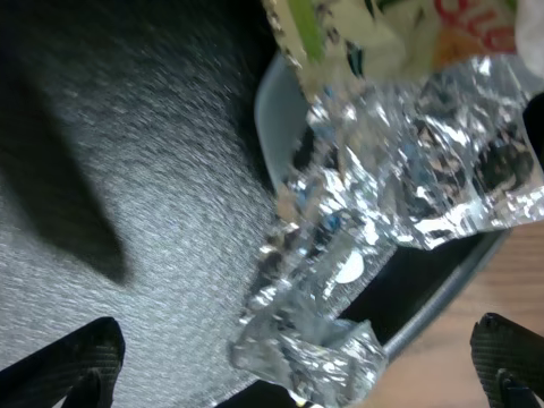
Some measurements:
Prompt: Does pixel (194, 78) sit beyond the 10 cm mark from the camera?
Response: No.

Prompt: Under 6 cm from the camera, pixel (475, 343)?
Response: No.

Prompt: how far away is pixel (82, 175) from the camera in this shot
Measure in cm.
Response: Approximately 8.9 cm.

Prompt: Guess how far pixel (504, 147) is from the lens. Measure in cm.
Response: Approximately 7.6 cm.

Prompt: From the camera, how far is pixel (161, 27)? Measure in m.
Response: Approximately 0.076 m.

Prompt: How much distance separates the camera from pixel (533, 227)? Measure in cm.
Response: Approximately 14.1 cm.

